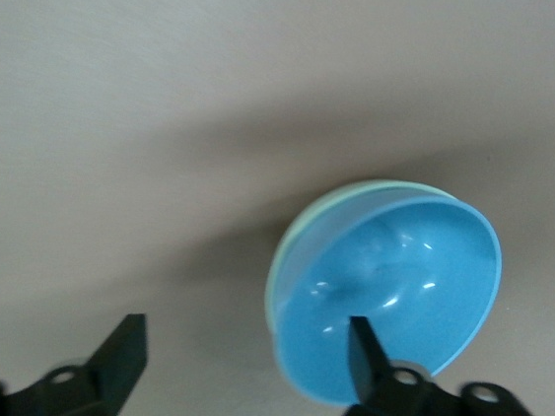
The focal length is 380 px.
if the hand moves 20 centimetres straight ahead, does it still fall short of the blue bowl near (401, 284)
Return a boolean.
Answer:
False
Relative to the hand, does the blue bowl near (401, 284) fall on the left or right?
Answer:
Right
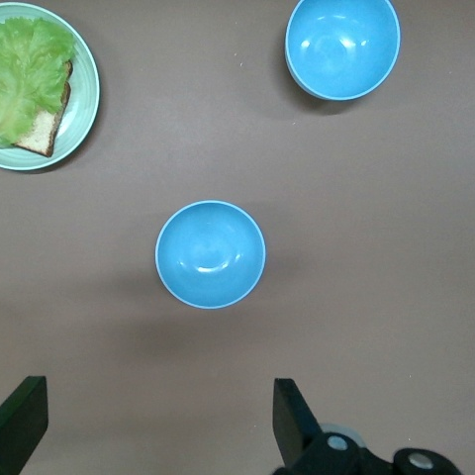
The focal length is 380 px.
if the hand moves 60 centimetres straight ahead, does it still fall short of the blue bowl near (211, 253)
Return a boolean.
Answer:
False
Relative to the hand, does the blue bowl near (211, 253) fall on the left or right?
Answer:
Right
